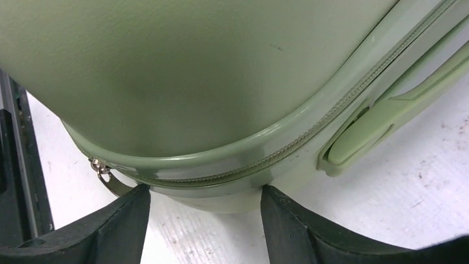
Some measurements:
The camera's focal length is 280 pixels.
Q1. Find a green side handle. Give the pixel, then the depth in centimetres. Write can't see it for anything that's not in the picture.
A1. (386,111), 15 centimetres

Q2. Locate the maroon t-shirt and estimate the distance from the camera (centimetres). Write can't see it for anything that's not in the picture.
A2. can't see it

